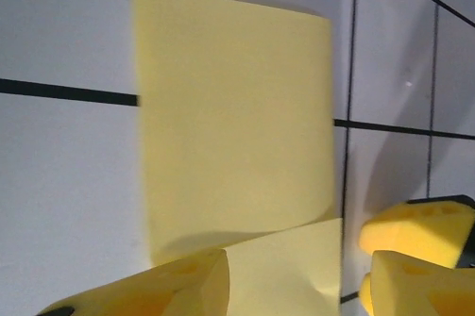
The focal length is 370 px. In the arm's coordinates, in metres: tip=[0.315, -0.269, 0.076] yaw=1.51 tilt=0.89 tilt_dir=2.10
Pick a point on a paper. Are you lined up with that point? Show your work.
Paper: at (233, 111)
Spot straight below the gripper: (172, 222)
Gap right in the picture ≈ 0.028 m
Gap up in the picture ≈ 0.042 m
Picture right, in the arm's axes = (cos(yaw), sin(yaw)) = (cos(1.51), sin(1.51)) = (0.061, 0.998)
Picture up, in the arm's axes = (-sin(yaw), cos(yaw)) = (-0.998, 0.061)
Move = gap right * picture right + gap up * picture up = 0.028 * (0.061, 0.998) + 0.042 * (-0.998, 0.061) = (-0.040, 0.031) m
Goal = tip + move = (0.315, -0.269) + (-0.040, 0.031) = (0.275, -0.238) m
Distance to move = sqrt((-0.040)^2 + 0.031^2) = 0.051 m
Lined up (within 0.02 m)? 0.051 >= 0.02, so no
